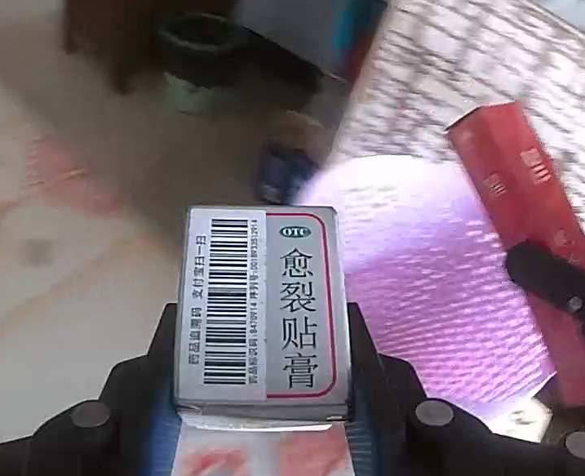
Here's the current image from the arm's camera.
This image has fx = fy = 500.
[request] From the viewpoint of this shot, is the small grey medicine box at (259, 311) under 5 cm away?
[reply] Nope.
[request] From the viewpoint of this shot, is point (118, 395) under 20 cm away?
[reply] Yep.
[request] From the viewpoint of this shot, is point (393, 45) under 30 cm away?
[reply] Nope.
